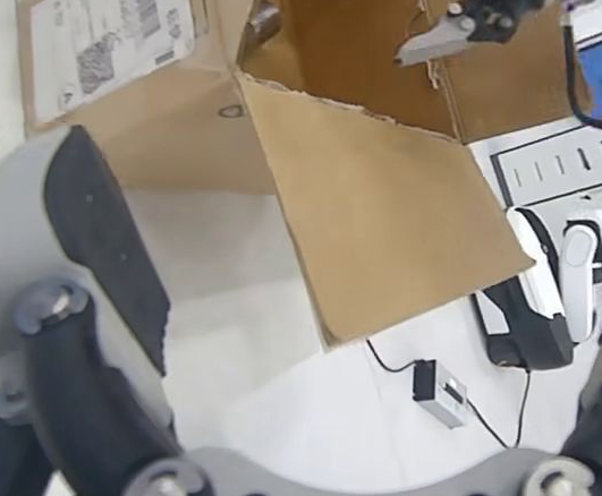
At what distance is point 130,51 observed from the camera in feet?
0.905

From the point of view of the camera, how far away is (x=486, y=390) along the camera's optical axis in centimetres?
234.2

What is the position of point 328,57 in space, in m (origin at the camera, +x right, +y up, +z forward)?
(0.027, 0.195, 0.534)

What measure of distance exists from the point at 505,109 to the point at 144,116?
299mm

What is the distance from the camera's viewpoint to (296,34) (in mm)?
557

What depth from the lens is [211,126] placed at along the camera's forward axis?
285 millimetres

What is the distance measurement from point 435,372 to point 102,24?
175.9 centimetres

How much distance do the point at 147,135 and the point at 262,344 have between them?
0.227 metres

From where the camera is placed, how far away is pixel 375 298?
0.245m

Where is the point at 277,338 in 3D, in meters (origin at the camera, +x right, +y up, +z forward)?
(-0.018, -0.073, 0.478)

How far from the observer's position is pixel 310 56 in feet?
1.804

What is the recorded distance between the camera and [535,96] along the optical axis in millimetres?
414

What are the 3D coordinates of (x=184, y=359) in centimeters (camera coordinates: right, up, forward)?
(-7.8, -7.4, 39.9)

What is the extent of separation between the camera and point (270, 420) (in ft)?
1.502

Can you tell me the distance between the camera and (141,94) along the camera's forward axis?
0.895ft
